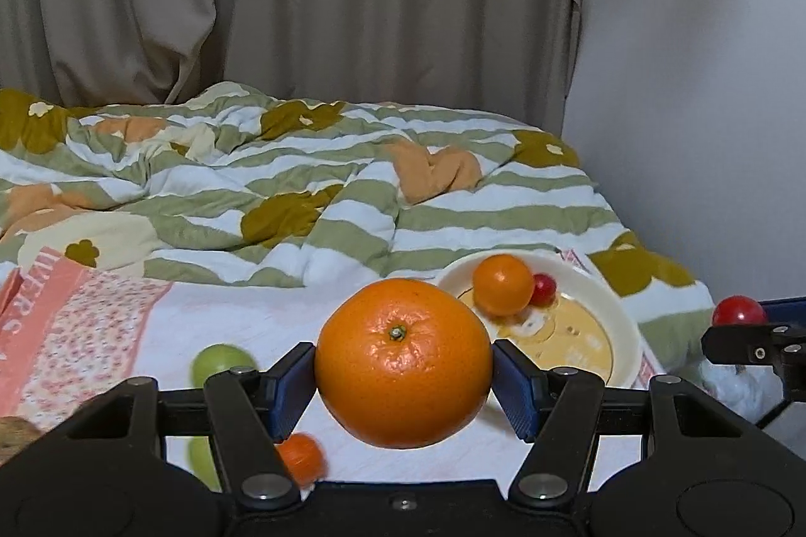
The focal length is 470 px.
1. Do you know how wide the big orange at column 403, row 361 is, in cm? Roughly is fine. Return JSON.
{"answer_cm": 5}
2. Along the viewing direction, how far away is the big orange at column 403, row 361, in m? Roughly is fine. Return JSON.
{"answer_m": 0.13}
